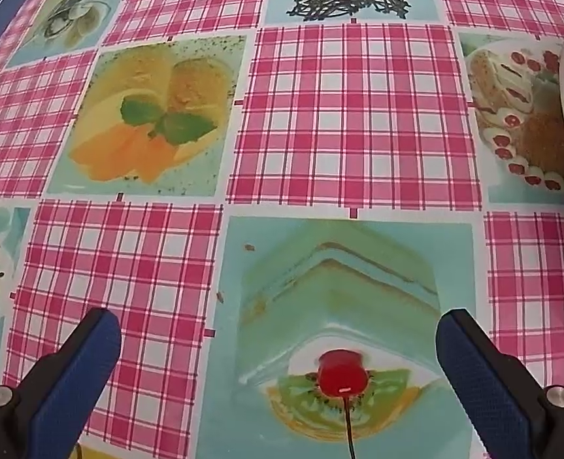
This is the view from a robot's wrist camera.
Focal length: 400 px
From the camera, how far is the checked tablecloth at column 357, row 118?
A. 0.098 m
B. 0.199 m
B.
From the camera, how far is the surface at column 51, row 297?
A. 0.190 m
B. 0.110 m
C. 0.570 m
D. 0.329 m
A.
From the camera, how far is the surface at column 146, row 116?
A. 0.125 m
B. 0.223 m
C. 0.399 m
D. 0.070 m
B.
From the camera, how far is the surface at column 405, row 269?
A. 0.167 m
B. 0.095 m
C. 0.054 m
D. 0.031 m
A.
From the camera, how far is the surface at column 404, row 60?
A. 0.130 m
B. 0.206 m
B.
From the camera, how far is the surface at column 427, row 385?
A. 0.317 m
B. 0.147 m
B.
